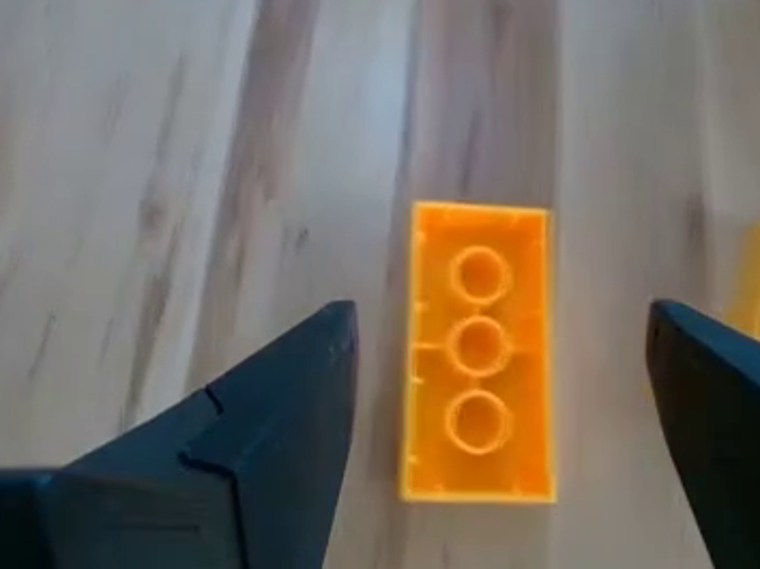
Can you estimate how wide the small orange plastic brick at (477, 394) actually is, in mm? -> 31 mm.
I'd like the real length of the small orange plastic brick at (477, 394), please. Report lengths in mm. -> 64 mm.
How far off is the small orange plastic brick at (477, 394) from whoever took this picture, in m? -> 0.148 m.
